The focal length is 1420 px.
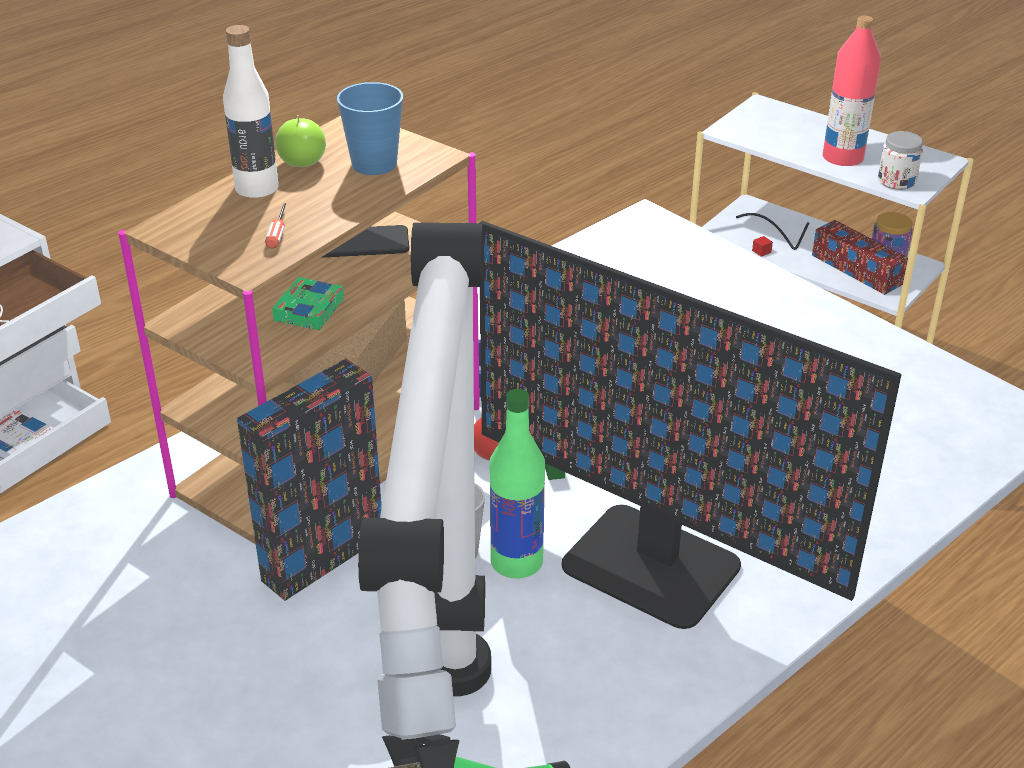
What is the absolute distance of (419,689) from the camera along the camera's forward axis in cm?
132.8

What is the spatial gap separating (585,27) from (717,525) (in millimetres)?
3953

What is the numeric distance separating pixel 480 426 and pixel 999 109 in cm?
345.8

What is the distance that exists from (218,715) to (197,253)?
596 mm

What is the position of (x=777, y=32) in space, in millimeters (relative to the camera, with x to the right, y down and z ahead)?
(1029, -1363, 5502)

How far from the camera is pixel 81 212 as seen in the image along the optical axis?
4.418 meters

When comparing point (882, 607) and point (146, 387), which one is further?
point (146, 387)

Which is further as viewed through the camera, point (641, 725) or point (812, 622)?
point (812, 622)

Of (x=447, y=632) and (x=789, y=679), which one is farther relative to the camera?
(x=789, y=679)

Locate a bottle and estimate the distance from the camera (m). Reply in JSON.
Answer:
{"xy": [248, 120], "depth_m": 1.879}

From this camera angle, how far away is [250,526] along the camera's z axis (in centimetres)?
208.6

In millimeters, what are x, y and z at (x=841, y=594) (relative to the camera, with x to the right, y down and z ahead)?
(428, 274, 1845)

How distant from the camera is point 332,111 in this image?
195.50 inches

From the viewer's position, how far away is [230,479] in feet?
7.113

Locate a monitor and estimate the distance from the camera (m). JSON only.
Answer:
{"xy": [682, 427], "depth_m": 1.858}

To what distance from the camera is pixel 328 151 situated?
205.4cm

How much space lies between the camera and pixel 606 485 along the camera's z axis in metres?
2.003

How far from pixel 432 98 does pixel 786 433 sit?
3516 millimetres

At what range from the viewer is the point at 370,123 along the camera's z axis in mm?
1937
